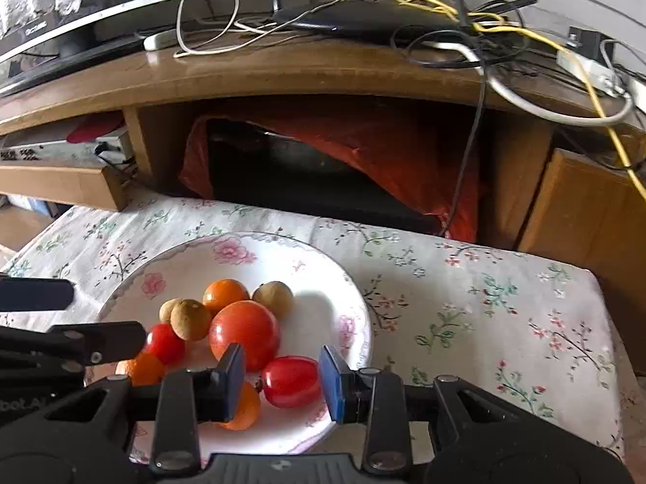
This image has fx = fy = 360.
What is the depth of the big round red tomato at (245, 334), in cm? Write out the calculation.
Actual span ≈ 4.1 cm
Endpoints: (213, 320), (278, 348)
Span in pixels = √((278 - 213)² + (348 - 320)²) = 71 px
Distance = focal length · actual span / span in pixels = 360 · 4.1 / 71 = 20.8 cm
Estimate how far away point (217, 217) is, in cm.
35.2
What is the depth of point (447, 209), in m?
0.36
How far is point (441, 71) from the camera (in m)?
0.24
